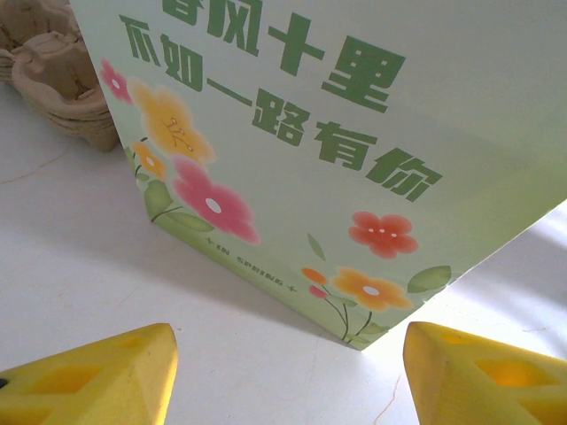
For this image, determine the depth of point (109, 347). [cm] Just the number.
7.7

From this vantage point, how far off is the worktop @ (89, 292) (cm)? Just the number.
26.4

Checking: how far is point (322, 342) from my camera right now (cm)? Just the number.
26.5

